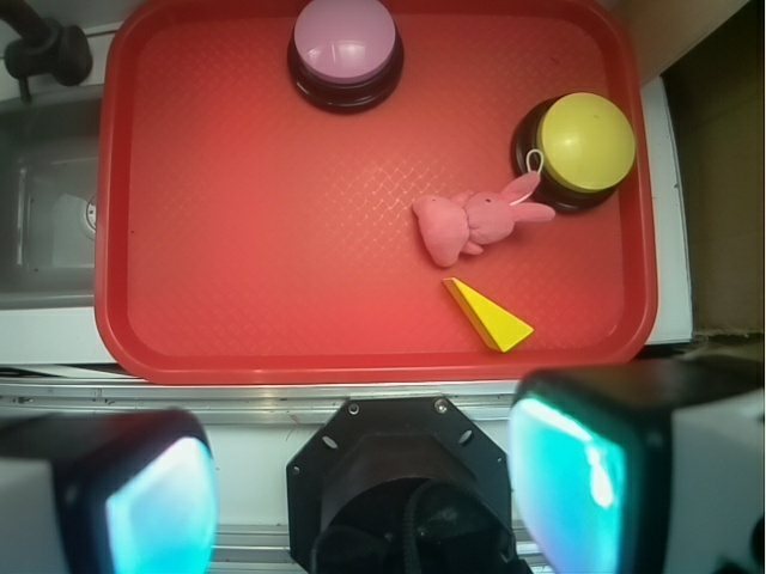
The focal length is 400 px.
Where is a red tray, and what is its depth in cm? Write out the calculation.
Position in the image: (238, 263)
Opposite edges: (98, 192), (649, 192)
Span in the image = 649 − 98 = 551 px
Physical span ≈ 41.7 cm
Depth = focal length × physical span / span in the image = 400 × 41.7 / 551 = 30.3 cm
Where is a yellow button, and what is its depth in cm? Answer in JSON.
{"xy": [581, 146], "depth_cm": 26.4}
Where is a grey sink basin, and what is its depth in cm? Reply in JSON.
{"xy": [42, 215], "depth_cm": 29.3}
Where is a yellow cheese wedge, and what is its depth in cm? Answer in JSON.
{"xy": [488, 315], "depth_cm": 26.5}
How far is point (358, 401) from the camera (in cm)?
27.5
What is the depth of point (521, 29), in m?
0.308
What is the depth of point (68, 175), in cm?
29.5
